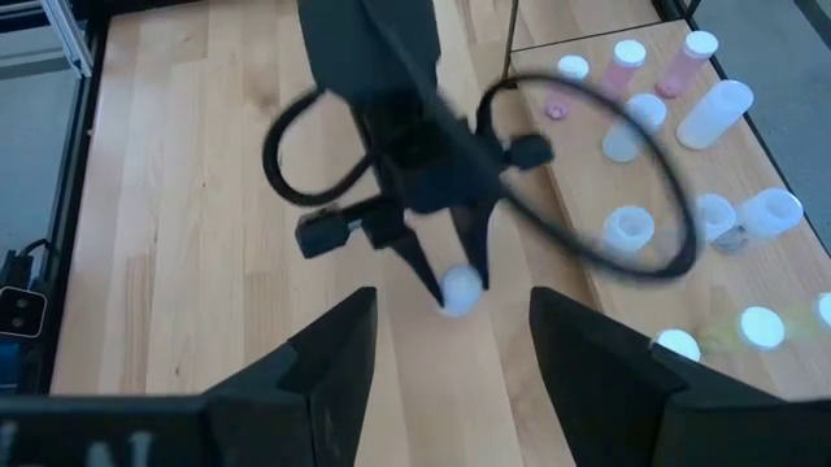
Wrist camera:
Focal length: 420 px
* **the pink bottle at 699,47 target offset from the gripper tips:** Right 241 mm, up 77 mm, forward 304 mm
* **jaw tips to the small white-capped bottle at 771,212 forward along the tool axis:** 196 mm
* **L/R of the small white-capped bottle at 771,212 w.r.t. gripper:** Right
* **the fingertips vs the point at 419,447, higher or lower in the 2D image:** Higher
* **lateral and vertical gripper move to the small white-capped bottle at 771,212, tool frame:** Right 254 mm, down 41 mm
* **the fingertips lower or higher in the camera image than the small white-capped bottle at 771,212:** Lower
